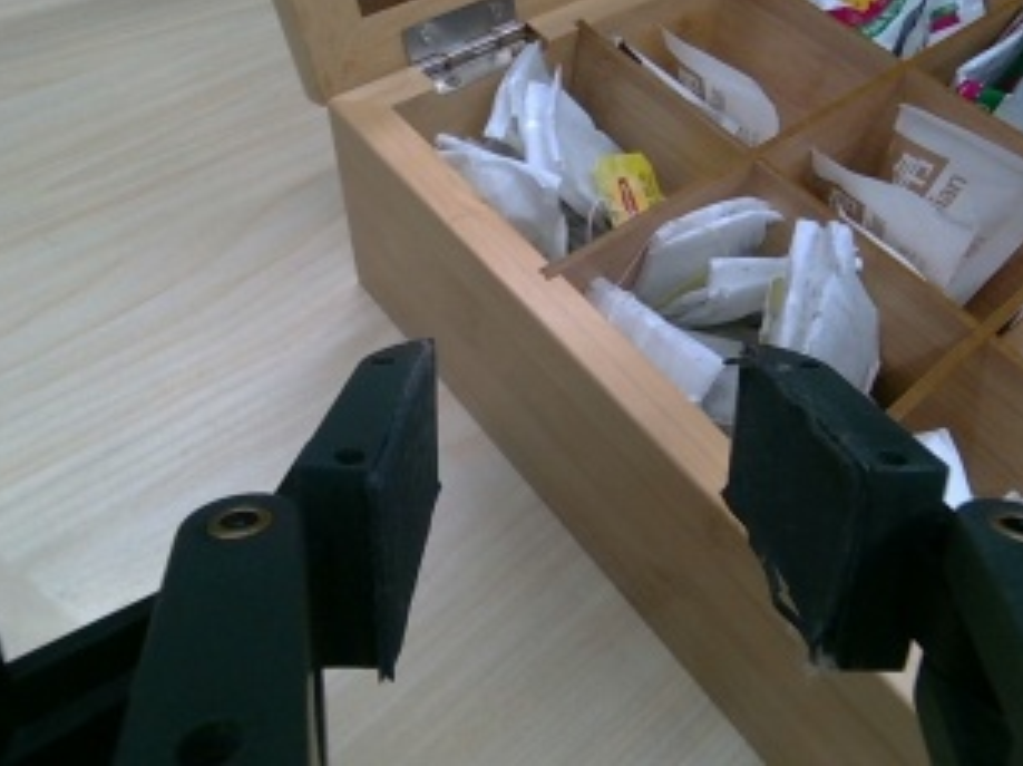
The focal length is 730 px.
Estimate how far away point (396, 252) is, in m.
0.21
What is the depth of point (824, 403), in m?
0.09
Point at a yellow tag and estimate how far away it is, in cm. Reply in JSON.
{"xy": [623, 172], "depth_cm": 19.9}
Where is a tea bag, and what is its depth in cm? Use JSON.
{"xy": [516, 185], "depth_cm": 17.9}
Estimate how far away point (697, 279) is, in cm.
19.0
